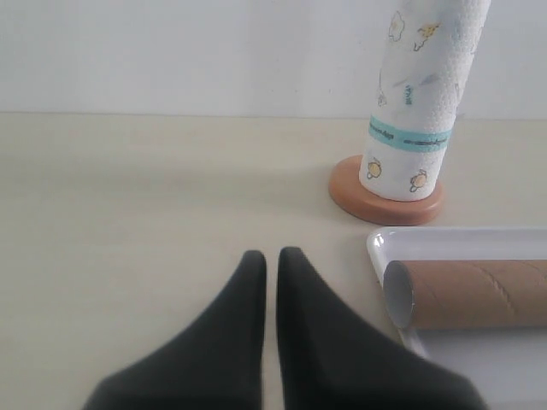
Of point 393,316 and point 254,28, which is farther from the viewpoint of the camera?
point 254,28

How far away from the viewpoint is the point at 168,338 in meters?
0.317

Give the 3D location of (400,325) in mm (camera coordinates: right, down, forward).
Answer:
(95, 103, 313)

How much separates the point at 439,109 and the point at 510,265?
0.144 meters

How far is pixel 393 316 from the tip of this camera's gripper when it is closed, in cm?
23.5

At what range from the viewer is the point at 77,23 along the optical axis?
0.592 metres

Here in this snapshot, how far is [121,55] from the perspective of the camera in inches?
24.37

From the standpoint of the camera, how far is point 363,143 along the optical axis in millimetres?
618

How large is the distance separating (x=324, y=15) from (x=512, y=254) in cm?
39.5

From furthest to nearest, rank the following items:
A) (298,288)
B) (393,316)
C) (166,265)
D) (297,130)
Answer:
1. (297,130)
2. (166,265)
3. (393,316)
4. (298,288)

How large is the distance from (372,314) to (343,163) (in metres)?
0.222

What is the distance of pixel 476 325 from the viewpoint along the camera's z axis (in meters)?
0.309

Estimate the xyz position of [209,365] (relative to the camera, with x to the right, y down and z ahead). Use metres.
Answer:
(-0.009, 0.025, 0.060)

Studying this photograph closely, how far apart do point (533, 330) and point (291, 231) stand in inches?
8.69

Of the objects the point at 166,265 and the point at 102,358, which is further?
the point at 166,265

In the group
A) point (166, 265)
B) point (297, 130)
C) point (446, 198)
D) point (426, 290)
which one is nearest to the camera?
point (426, 290)

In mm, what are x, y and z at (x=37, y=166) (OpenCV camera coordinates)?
(-290, -24, 526)

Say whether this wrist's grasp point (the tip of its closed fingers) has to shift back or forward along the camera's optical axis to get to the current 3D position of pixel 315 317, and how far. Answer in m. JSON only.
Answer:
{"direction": "back", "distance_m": 0.040}

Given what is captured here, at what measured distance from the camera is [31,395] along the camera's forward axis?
0.277m

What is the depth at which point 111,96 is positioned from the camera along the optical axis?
65.3cm

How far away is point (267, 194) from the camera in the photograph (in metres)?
0.492

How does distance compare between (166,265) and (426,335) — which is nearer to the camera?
(426,335)

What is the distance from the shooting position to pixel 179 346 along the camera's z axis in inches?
2.62

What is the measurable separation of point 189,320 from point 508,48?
606mm

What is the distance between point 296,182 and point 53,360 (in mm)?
312

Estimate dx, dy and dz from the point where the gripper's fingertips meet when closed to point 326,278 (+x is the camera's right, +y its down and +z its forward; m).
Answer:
(0.047, 0.051, 0.258)

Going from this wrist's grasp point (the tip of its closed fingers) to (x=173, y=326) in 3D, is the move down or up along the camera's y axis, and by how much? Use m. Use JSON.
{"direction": "down", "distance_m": 0.077}
